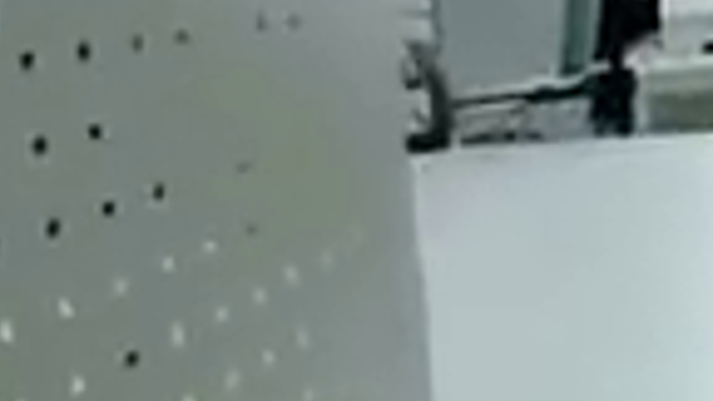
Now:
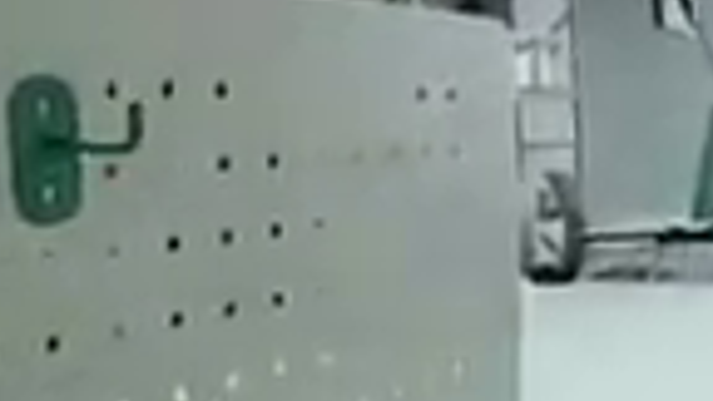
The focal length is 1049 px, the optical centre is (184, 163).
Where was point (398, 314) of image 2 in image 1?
[285, 195]
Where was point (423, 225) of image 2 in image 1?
[300, 98]
